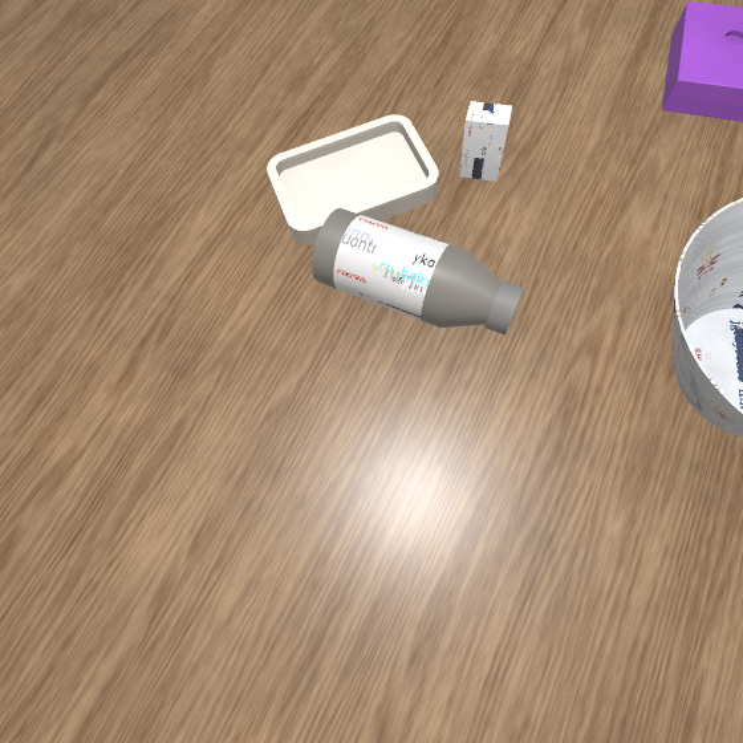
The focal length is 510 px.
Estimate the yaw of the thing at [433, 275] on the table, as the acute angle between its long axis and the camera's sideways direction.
Approximately 25 deg.
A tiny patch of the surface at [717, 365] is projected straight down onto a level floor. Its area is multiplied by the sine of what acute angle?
Approximately 90 deg.
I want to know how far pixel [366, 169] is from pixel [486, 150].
Approximately 87 millimetres.
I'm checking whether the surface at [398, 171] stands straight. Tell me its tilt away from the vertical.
Approximately 90 deg.
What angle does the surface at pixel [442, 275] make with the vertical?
Approximately 73 deg.
